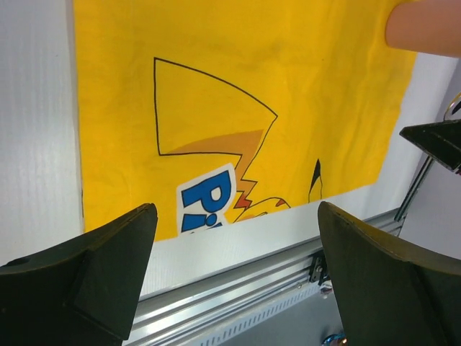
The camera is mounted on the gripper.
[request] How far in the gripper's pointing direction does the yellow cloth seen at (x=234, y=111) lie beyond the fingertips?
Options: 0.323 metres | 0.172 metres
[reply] 0.172 metres
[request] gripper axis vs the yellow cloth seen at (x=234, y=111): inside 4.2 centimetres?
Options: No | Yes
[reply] No
